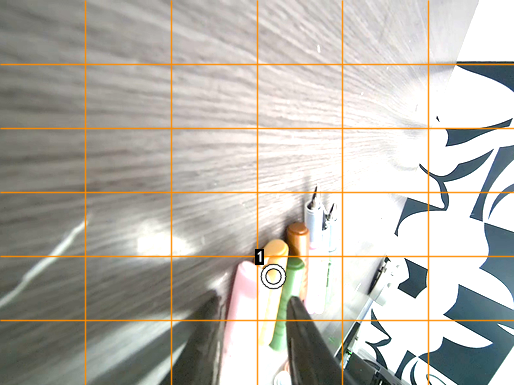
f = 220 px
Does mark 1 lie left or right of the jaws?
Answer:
right
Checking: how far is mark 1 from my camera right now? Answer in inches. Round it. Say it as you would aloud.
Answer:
four inches
